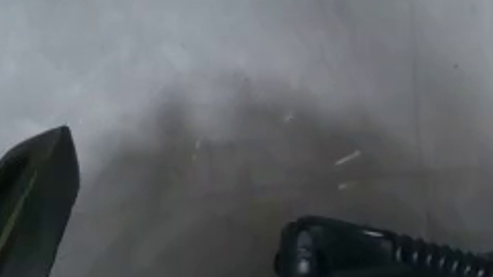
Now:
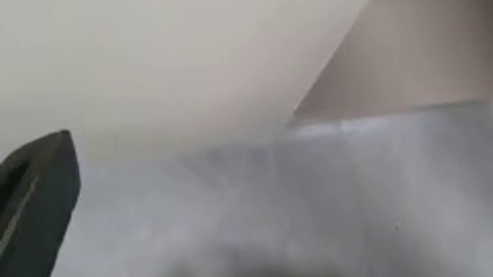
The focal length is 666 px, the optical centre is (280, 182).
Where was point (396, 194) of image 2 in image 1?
[467, 19]
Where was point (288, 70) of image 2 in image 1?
out of view
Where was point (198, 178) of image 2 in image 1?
out of view
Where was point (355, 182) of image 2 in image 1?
out of view
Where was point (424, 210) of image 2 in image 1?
out of view
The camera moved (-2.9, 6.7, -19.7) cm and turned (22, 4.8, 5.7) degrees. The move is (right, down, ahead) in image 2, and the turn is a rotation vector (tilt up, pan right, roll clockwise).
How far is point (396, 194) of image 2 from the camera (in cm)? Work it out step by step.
Match in image 1: (467, 19)
Lens distortion: small
Without the rotation = (467, 19) rotated by (-22, -4.8, -5.7) degrees = (400, 265)
Parallax in y = 265 - 194 = 71 px
Pixels from centre = 265 - 182 = 83 px
Depth = (focal length * move down - pixels from centre * move ahead) / parallax = (666 * 6.7 - 83 * (-19.7)) / 71 = (4462.2 - (-1635.1)) / 71 = 6097.3 / 71 = 85.9 cm
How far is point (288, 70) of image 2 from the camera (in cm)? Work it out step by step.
Match in image 1: out of view, so can't triangulate
Estimated depth: about 57.9 cm
